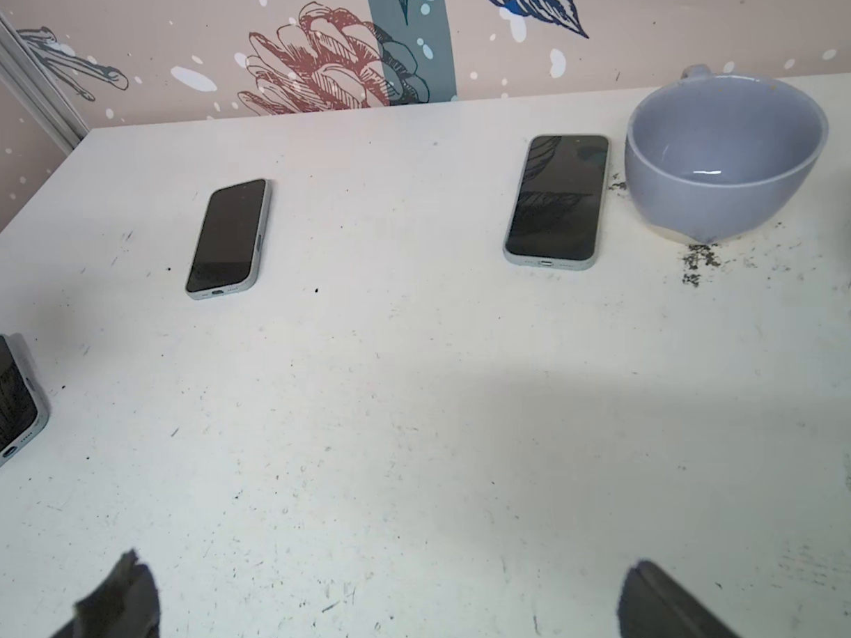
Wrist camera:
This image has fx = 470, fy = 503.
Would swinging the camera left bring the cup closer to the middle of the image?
No.
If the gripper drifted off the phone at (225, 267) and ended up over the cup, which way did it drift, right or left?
Right.
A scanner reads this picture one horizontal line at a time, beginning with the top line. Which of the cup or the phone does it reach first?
The cup.
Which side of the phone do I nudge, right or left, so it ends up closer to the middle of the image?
Left.
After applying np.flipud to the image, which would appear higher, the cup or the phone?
The phone.
